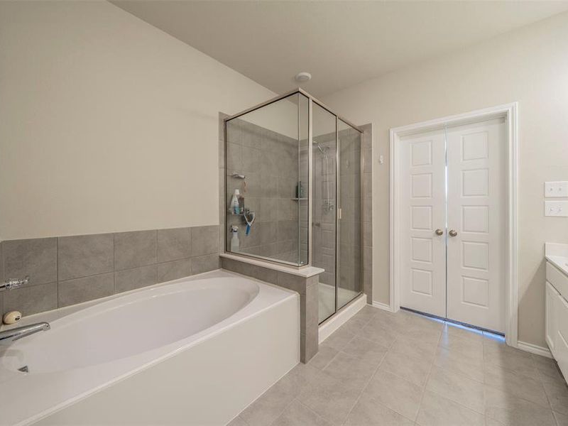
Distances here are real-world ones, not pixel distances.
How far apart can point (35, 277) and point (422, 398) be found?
7.90 feet

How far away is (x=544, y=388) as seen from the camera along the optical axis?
1.37m

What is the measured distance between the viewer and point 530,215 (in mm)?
1718

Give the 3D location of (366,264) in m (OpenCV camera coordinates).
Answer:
(0.96, 0.60, 2.62)

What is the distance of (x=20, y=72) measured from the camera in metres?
1.35

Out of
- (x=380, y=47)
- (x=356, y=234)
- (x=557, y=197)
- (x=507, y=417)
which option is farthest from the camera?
(x=356, y=234)

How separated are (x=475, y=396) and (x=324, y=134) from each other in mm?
2170

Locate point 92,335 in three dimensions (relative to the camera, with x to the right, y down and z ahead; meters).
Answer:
(-1.13, 0.73, 1.40)

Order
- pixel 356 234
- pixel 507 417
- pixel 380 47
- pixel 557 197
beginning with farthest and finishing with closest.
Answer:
pixel 356 234 > pixel 380 47 > pixel 557 197 > pixel 507 417

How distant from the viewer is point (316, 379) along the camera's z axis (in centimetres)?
152

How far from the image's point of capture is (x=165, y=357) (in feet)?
3.26

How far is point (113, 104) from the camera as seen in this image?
1.66m

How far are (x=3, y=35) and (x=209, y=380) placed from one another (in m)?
2.15

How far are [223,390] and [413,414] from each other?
105cm

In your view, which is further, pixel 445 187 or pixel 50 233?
pixel 445 187

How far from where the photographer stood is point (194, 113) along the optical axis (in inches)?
82.7

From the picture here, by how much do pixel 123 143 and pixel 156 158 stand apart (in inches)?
9.1

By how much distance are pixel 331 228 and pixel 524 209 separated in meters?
1.53

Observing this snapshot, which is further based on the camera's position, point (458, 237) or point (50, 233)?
point (458, 237)

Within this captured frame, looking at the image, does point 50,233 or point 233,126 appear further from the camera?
point 233,126

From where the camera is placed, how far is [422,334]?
2.00 m

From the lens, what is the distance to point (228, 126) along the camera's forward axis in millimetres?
2348

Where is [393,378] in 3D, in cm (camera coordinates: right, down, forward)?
(74, 111, 151)
